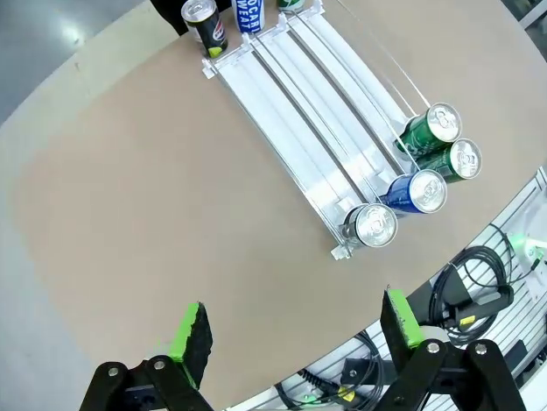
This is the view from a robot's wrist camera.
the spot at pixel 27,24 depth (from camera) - 147.8 centimetres.
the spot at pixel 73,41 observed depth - 146.1 centimetres.
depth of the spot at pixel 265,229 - 48.5 centimetres.
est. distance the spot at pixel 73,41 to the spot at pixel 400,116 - 191.8 centimetres.
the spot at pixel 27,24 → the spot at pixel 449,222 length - 262.4 centimetres.
